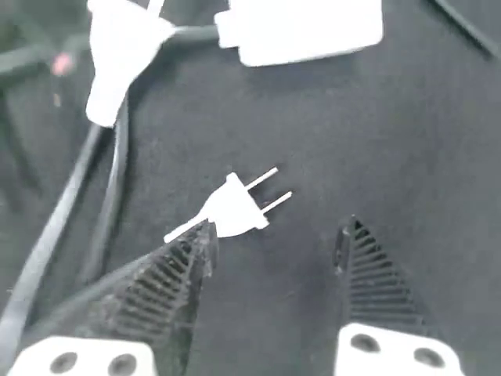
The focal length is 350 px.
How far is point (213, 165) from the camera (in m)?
0.146
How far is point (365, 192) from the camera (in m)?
0.164
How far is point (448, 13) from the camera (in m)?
0.159
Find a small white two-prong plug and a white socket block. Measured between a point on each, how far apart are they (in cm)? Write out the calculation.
Small white two-prong plug: pixel (236, 207), depth ≈ 15.1 cm
White socket block: pixel (300, 31), depth ≈ 12.8 cm
Gap in the image plane ≈ 6.9 cm
Depth gap = 15.1 − 12.8 = 2.3 cm
Total distance = √(gap in the image plane² + depth gap²) = √(6.9² + 2.3²) = 7.3 cm
